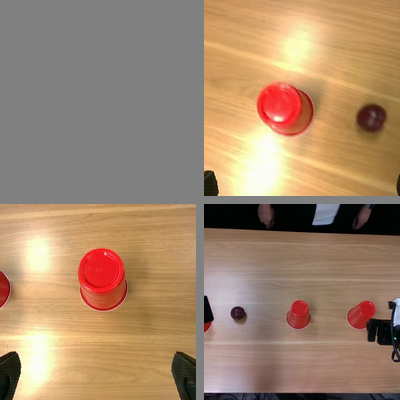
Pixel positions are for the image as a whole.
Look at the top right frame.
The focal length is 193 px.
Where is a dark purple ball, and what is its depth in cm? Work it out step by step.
Location: (372, 118)
Edge pixels: (366, 131), (376, 104)
Size in pixels = √((376 - 366)² + (131 - 104)²) = 29 px
Actual size ≈ 5.0 cm
Distance from the camera = focal length · actual size / size in pixels = 193 · 5.0 / 29 = 33.3 cm
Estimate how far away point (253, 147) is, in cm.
37.3
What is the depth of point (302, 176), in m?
0.37
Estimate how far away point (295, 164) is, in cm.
36.8
